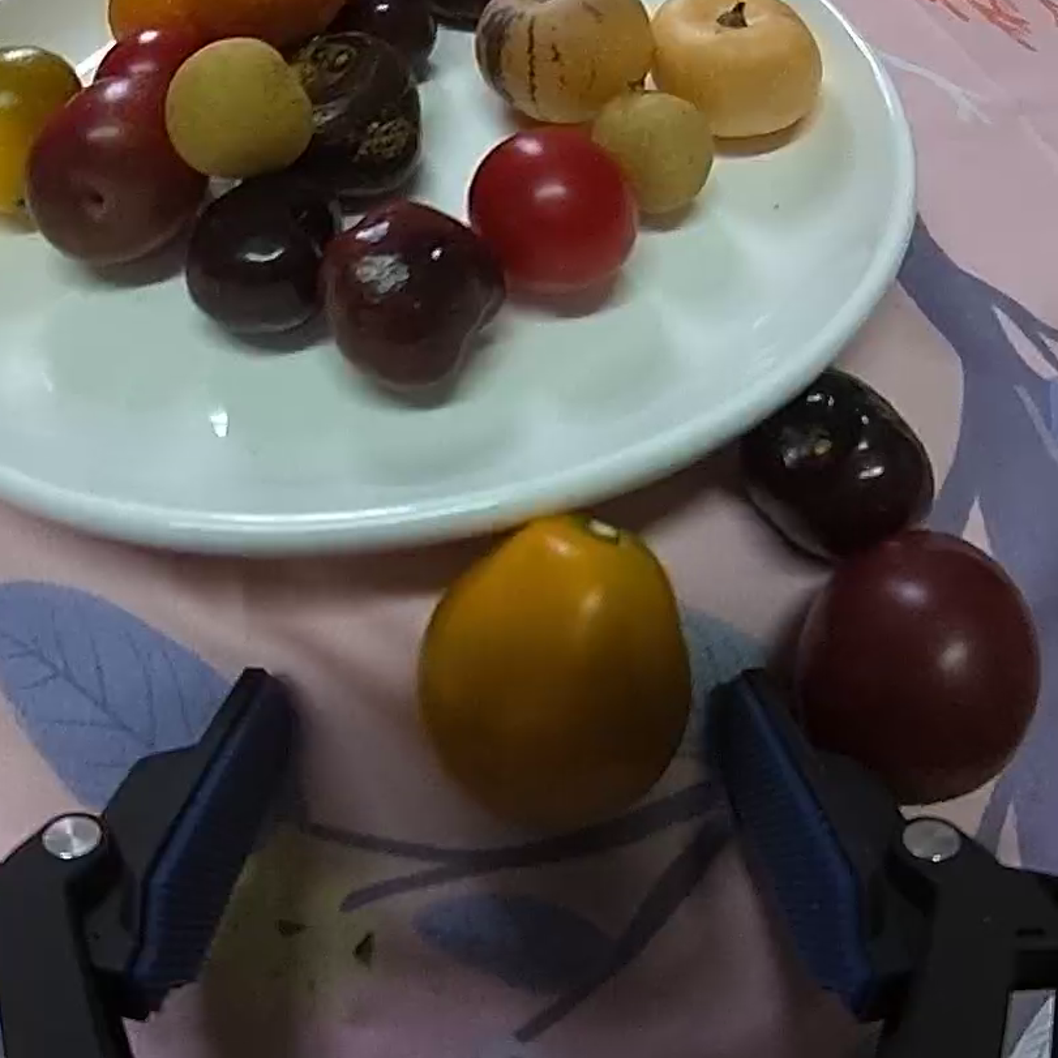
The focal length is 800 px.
Question: If the orange-yellow tomato at <553, 669> tows the dark red plum behind it, which way is the pair heading in the image, right or left?
Answer: left

Question: Which side of the orange-yellow tomato at <553, 669>, right or left, should a spoon go if it must sit between the orange-yellow tomato at <553, 669> and the dark red plum in the picture?
Answer: right

Question: Suppose the picture is drawn on a screen starting at its top row. Which shows up first, the dark cherry at <838, 461> or the orange-yellow tomato at <553, 669>?
Answer: the dark cherry

Question: Sorting the image centre and the dark cherry at <838, 461> by x ascending, which comes first, the object or the centre?
Answer: the centre

